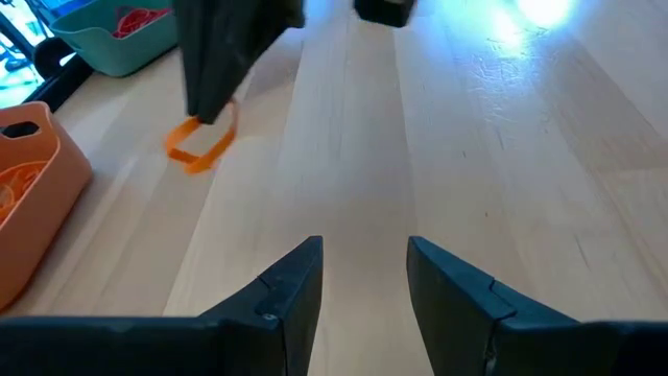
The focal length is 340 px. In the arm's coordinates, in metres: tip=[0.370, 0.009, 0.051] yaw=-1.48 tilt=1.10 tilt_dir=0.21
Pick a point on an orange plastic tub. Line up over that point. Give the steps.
Orange plastic tub: at (33, 184)
Where the gripper would land: (388, 322)
Gap right in the picture ≈ -0.215 m
Gap up in the picture ≈ 0.089 m
Picture right, in the arm's axes = (cos(yaw), sin(yaw)) = (cos(-1.48), sin(-1.48)) = (0.091, -0.996)
Picture up, in the arm's axes = (-sin(yaw), cos(yaw)) = (0.996, 0.091)
Move = gap right × picture right + gap up × picture up = -0.215 × (0.091, -0.996) + 0.089 × (0.996, 0.091) = (0.069, 0.222) m
New position = tip + move = (0.370, 0.009) + (0.069, 0.222) = (0.439, 0.231) m
Distance to move = √(0.069² + 0.222²) = 0.232 m
Already lined up (within 0.02 m)? 0.232 ≥ 0.02, so no
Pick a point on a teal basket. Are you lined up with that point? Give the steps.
Teal basket: at (117, 56)
Where the gripper would land: (388, 322)
Gap right in the picture ≈ -0.270 m
Gap up in the picture ≈ 0.303 m
Picture right, in the arm's axes = (cos(yaw), sin(yaw)) = (cos(-1.48), sin(-1.48)) = (0.091, -0.996)
Picture up, in the arm's axes = (-sin(yaw), cos(yaw)) = (0.996, 0.091)
Move = gap right × picture right + gap up × picture up = -0.270 × (0.091, -0.996) + 0.303 × (0.996, 0.091) = (0.277, 0.296) m
New position = tip + move = (0.370, 0.009) + (0.277, 0.296) = (0.647, 0.305) m
Distance to move = √(0.277² + 0.296²) = 0.405 m
Lined up (within 0.02 m)? 0.405 ≥ 0.02, so no
